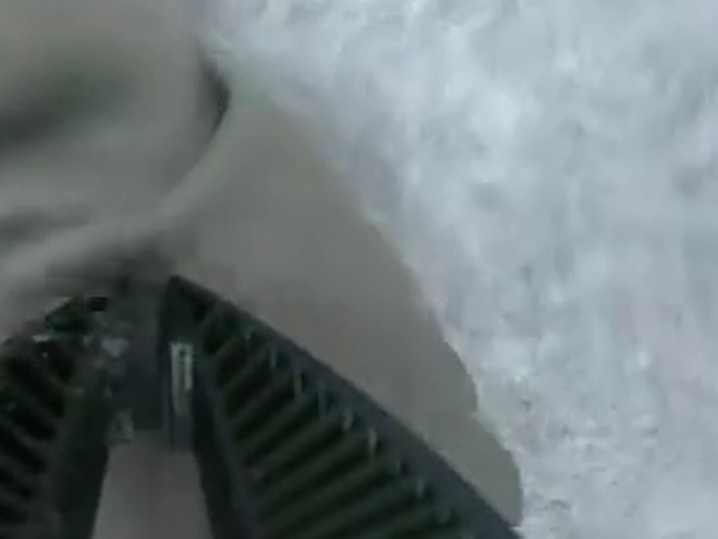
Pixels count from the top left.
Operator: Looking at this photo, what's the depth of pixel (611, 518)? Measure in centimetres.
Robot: 19.5 centimetres
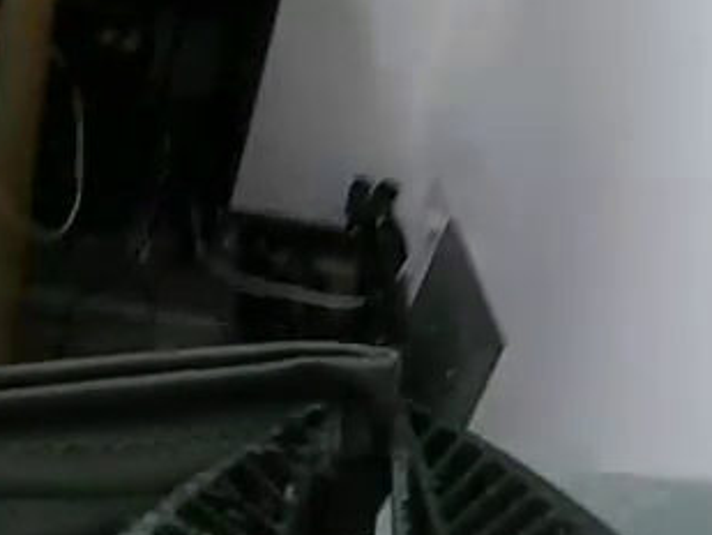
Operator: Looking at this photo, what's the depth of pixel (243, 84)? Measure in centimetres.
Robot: 137.6 centimetres
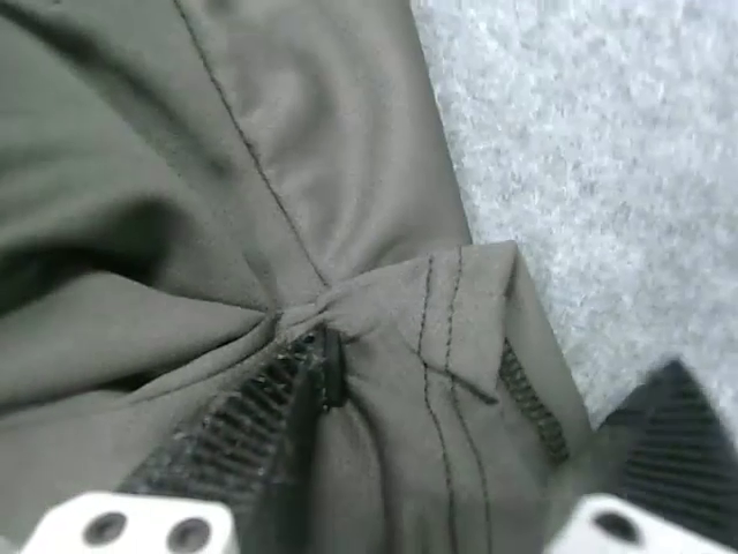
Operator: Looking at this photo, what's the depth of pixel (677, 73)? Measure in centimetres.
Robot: 13.6 centimetres
